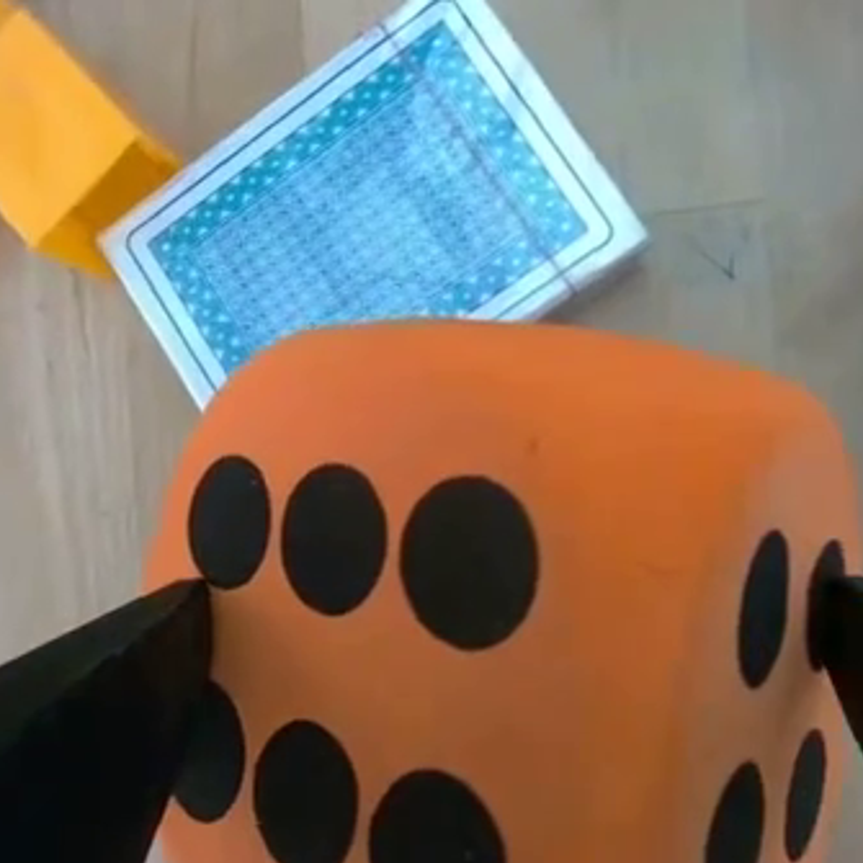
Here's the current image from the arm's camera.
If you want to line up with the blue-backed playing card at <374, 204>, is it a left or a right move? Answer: That's left.
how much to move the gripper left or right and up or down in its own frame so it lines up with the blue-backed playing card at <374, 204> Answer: It's 21 mm to the left and 48 mm up.
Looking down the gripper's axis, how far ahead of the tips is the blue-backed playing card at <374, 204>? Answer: About 56 mm, forward only.
